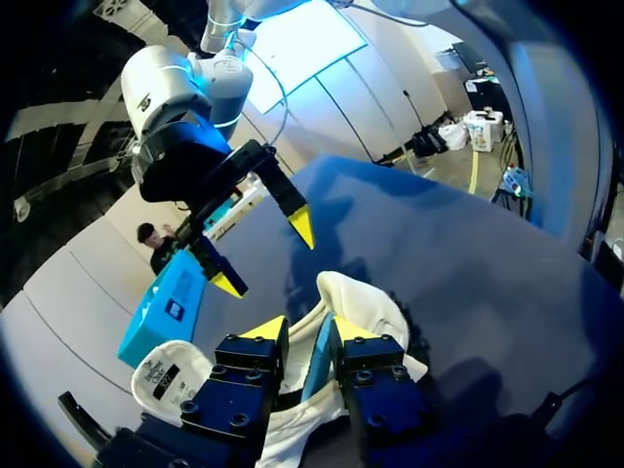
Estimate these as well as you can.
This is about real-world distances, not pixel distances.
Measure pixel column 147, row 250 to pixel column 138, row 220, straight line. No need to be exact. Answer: 0.4 m.
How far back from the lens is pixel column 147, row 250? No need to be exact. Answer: 2.0 m.
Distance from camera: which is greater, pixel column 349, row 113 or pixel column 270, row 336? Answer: Pixel column 349, row 113.
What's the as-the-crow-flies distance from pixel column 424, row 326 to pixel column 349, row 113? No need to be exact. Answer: 2.2 m.
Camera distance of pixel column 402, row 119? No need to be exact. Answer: 1.9 m.
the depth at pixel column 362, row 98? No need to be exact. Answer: 1.7 m.
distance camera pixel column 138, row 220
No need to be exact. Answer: 1.9 m.
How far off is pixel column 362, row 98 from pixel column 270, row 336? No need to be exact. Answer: 2.3 m.
